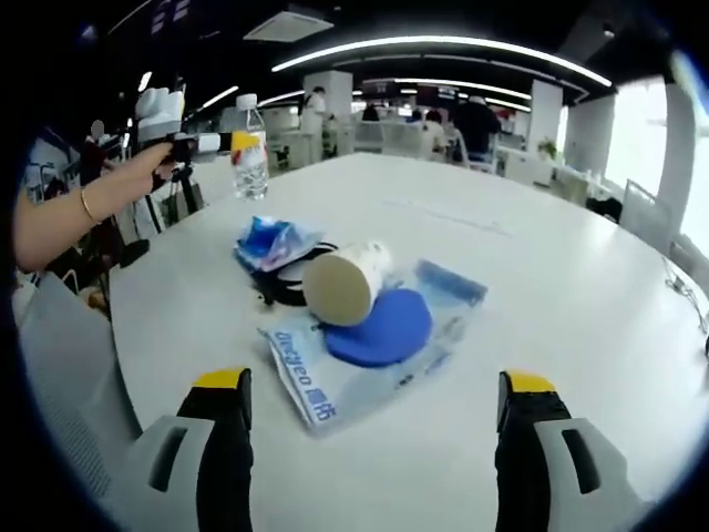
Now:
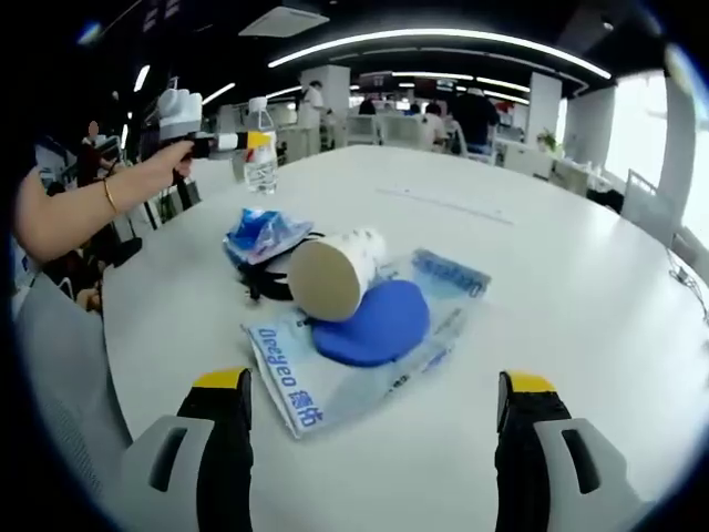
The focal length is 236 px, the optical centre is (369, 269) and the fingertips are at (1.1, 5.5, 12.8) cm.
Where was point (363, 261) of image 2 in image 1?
[373, 273]
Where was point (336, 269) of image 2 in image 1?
[349, 280]
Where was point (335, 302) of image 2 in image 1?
[348, 309]
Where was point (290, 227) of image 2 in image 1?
[302, 237]
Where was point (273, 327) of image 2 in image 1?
[287, 331]
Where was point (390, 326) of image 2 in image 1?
[396, 331]
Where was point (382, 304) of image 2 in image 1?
[389, 310]
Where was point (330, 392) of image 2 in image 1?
[342, 390]
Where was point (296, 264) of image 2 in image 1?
[311, 274]
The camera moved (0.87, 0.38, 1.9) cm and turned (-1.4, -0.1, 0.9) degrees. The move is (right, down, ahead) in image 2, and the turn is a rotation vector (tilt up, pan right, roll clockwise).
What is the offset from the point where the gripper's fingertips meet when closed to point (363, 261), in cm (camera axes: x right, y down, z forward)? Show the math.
Match in image 1: (373, 273)
Lens distortion: too large to triangulate
Depth ≈ 17.6 cm
Right of the camera = (x - centre x) · depth / focal length = (363 - 369) · 17.6 / 236 = -0.4 cm
Down from the camera = (y - centre y) · depth / focal length = (261 - 269) · 17.6 / 236 = -0.6 cm
Offset = (right, down, depth) - fingertips = (-0.4, -0.6, 17.6) - (1.1, 5.5, 12.8) = (-1.5, -6.1, 4.8) cm
Between the fingers? no
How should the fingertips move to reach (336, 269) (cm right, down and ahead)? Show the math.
Match in image 1: (349, 280)
Lens distortion: small
With the camera's turn undone = (349, 280) rotated by (1.4, 0.1, -0.9) degrees = (350, 275)
Shift in x = 350 - 336 = 14 px
Pixels from centre = 350 - 369 = -19 px
Depth = (focal length · move right - pixels from centre · move ahead) / shift = (236 · 0.87 - (-19) · 1.9) / 14 = (205.32 - (-36.1)) / 14 = 241.42 / 14 = 17.2 cm
Right of the camera = (x - centre x) · depth / focal length = (336 - 369) · 17.2 / 236 = -2.4 cm
Down from the camera = (y - centre y) · depth / focal length = (269 - 269) · 17.2 / 236 = 0.0 cm
Offset = (right, down, depth) - fingertips = (-2.4, 0.0, 17.2) - (1.1, 5.5, 12.8) = (-3.5, -5.5, 4.4) cm
Between the fingers? no
